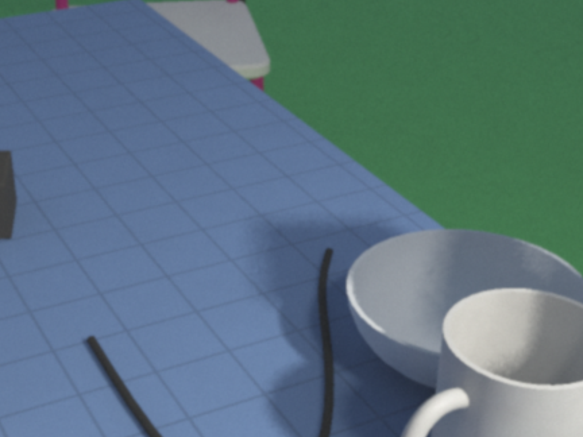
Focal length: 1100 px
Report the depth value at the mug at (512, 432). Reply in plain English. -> Roughly 50.4 cm.
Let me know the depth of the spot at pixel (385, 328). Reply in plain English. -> I'd estimate 69.1 cm.
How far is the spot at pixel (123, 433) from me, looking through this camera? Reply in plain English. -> Somewhere near 61.3 cm.
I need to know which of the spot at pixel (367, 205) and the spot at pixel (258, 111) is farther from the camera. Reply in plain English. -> The spot at pixel (258, 111), I'd say.
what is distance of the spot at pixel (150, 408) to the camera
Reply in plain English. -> The depth is 63.4 cm.
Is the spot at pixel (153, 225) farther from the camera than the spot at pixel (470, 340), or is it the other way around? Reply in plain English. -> The more distant is the spot at pixel (153, 225).
